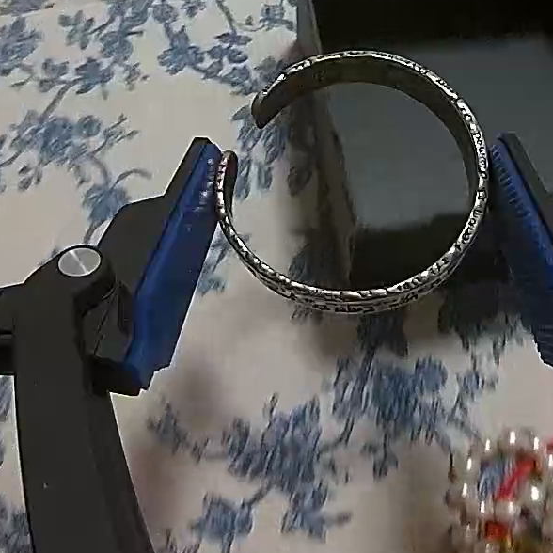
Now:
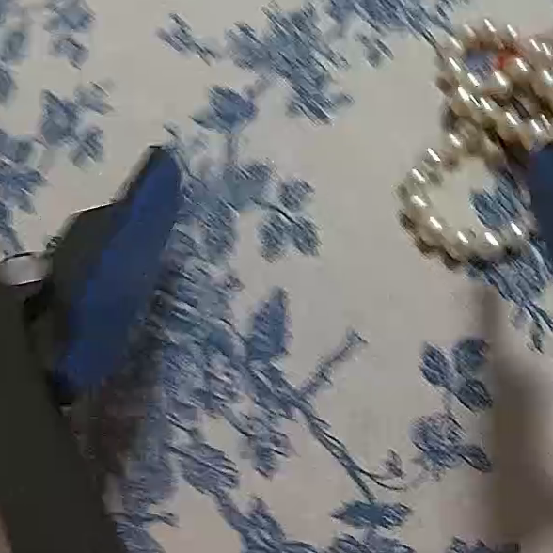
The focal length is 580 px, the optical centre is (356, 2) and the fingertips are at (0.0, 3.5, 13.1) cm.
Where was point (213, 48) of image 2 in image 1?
[208, 450]
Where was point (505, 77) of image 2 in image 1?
[515, 504]
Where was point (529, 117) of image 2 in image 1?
out of view
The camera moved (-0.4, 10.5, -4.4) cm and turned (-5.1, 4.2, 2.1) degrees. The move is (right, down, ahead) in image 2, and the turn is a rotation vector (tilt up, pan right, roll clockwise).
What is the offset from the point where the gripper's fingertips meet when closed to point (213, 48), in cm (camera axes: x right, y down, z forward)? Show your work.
Same point in image 1: (208, 450)
Lens distortion: too large to triangulate
Depth by eye ~ 17.8 cm
Right of the camera = (x - centre x) * depth / focal length = (213 - 356) * 17.8 / 580 = -4.4 cm
Down from the camera = (y - centre y) * depth / focal length = (48 - 2) * 17.8 / 580 = 1.4 cm
From the fingertips = (right, down, depth) - fingertips = (-4.4, 1.4, 17.8) - (0.0, 3.5, 13.1) = (-4.4, -2.1, 4.7) cm
Would the fingertips close on that exact spot? no
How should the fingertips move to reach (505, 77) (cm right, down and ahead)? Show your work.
Same point in image 1: (515, 504)
Lens distortion: too large to triangulate
Depth by eye ~ 16.1 cm
Right of the camera ~ 4.3 cm
Down from the camera ~ 2.1 cm
From the fingertips = (right, down, depth) - fingertips = (4.3, 2.1, 16.1) - (0.0, 3.5, 13.1) = (4.3, -1.4, 3.0) cm
Would the fingertips close on that exact spot? no
